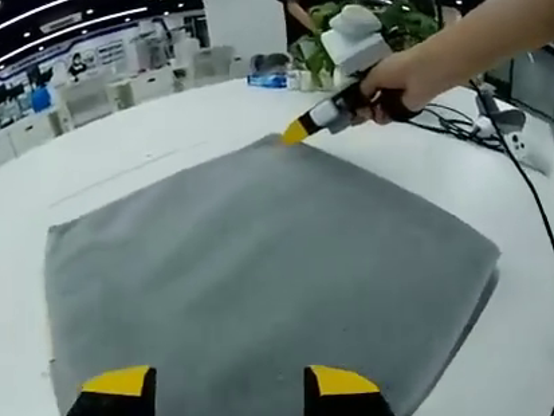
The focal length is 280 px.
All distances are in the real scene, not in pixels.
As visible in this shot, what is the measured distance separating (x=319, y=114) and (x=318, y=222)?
0.135 m

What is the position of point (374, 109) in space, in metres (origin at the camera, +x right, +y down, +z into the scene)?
(0.116, -0.116, 0.305)

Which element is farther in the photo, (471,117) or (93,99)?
(93,99)

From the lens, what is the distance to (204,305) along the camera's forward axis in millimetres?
191

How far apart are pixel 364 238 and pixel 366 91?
16.4 centimetres

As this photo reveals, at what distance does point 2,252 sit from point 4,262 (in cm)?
3.3

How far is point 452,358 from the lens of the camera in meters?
0.145

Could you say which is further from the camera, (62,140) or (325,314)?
(62,140)

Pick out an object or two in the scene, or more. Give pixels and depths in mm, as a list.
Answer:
- grey towel (264, 277): 214 mm

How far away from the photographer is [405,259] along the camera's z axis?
22.5 centimetres

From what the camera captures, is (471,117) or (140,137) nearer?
(140,137)

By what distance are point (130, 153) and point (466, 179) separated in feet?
1.829

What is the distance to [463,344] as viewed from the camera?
0.502ft

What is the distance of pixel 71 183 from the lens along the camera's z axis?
0.393 meters

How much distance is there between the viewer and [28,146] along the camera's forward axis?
171.5 cm

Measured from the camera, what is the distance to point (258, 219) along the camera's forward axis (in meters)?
0.275

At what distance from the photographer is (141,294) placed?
198 millimetres

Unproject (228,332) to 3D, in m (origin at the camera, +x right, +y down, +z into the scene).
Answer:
(-0.031, 0.081, 0.172)
